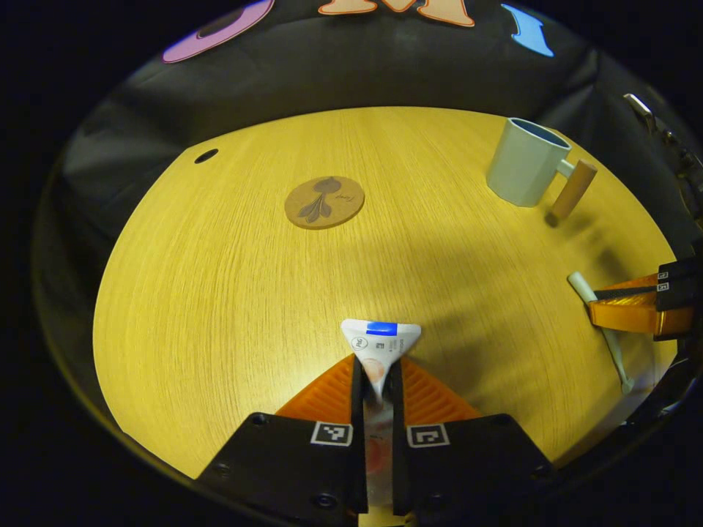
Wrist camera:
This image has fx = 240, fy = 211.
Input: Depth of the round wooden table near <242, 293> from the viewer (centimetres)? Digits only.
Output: 17.1
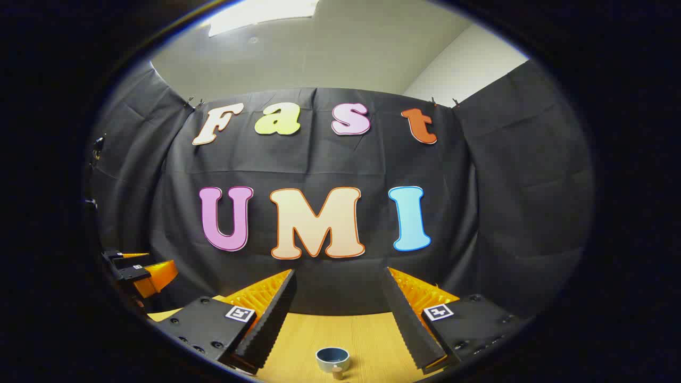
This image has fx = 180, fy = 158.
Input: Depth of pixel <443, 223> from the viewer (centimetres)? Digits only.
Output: 64.8
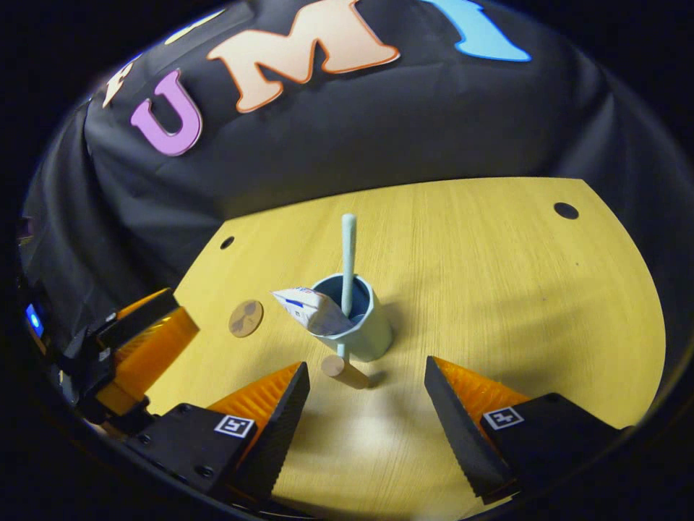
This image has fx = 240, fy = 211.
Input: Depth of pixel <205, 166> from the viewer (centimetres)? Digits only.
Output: 52.3
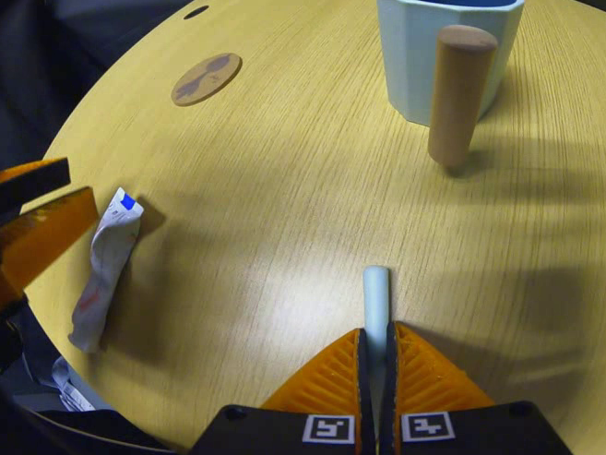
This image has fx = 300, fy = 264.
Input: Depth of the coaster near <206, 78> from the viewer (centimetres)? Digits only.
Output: 26.3
